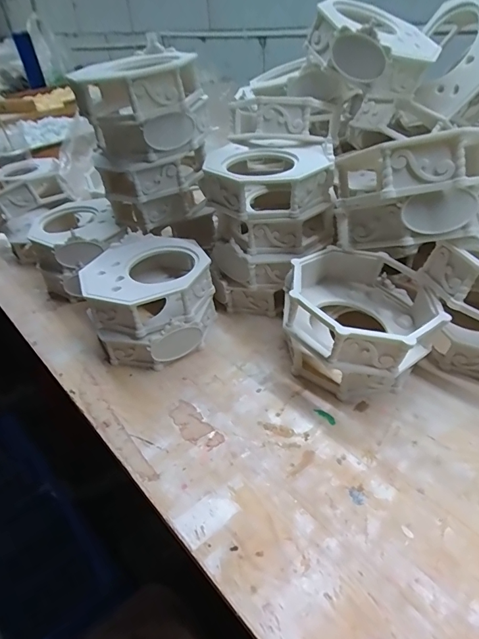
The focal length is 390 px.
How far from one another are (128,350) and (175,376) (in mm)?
50

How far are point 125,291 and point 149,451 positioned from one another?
136mm

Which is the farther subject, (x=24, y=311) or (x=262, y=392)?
(x=24, y=311)

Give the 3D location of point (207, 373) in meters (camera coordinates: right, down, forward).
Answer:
(-0.029, 0.050, 0.355)

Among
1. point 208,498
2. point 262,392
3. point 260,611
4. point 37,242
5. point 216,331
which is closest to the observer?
point 260,611

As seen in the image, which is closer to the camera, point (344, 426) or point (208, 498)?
point (208, 498)

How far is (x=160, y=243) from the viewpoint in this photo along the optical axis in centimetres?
40.9

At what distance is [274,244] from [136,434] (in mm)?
207

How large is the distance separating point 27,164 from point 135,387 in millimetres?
678

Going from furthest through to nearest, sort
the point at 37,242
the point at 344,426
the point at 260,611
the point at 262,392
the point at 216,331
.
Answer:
1. the point at 37,242
2. the point at 216,331
3. the point at 262,392
4. the point at 344,426
5. the point at 260,611

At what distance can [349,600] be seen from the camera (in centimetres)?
21.6

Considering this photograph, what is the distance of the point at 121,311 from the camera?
333mm

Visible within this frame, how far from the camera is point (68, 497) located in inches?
43.09

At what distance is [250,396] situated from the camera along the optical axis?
13.08 inches

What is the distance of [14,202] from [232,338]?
37.6 centimetres

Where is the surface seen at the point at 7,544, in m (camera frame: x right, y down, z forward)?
(-0.606, 0.587, 1.016)

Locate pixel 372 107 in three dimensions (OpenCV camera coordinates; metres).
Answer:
(0.138, -0.220, 0.404)

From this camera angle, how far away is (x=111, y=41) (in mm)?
2028

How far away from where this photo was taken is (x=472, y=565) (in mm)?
223

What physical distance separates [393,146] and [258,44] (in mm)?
1532

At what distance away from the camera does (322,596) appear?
21.9 centimetres

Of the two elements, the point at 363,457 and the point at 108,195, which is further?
the point at 108,195

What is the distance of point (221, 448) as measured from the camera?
0.970ft
